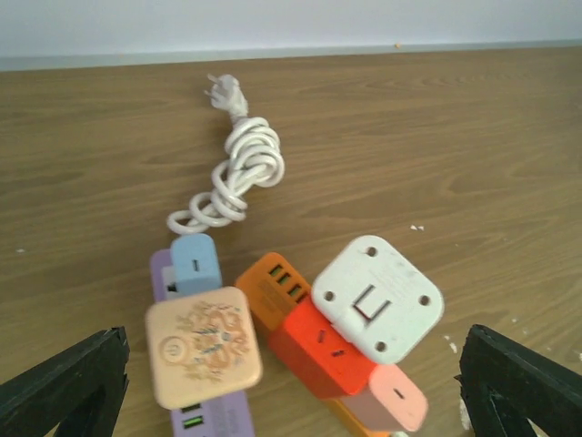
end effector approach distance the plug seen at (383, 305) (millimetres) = 91
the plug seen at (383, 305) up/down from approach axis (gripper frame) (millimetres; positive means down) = 58
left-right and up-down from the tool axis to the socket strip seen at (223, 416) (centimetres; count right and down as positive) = -4.5, 14.4
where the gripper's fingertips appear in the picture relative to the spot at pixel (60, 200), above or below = below
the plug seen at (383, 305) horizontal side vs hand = right
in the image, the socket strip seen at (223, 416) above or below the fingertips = below
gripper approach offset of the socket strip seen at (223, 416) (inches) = 3.3
